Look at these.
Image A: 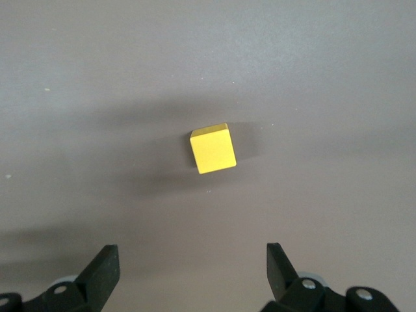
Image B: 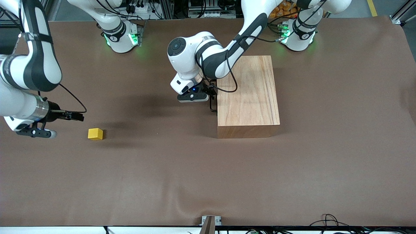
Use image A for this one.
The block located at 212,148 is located 7 inches from the end effector's fingertips.
